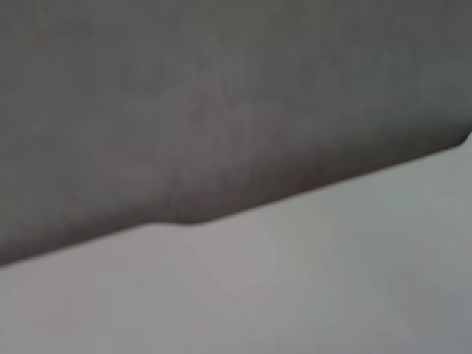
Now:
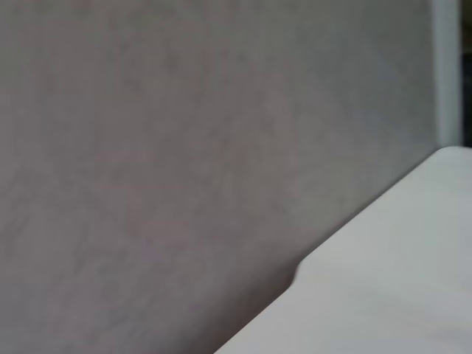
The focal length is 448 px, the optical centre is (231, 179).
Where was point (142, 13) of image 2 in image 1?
out of view
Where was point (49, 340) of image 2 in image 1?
[189, 81]
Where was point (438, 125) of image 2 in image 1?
out of view
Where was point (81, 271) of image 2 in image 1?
[249, 10]
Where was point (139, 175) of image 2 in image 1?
out of view
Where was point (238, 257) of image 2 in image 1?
[412, 88]
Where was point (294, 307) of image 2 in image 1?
[460, 168]
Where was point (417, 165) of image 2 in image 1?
out of view
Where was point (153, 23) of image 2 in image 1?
out of view
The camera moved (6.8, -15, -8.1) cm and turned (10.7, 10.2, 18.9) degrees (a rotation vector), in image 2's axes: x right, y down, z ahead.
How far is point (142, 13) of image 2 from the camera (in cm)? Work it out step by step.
Same point in image 1: out of view, so can't triangulate
Depth by eye ~ 45.0 cm
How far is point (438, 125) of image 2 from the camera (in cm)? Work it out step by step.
Same point in image 1: out of view, so can't triangulate
Depth by eye ~ 83.4 cm
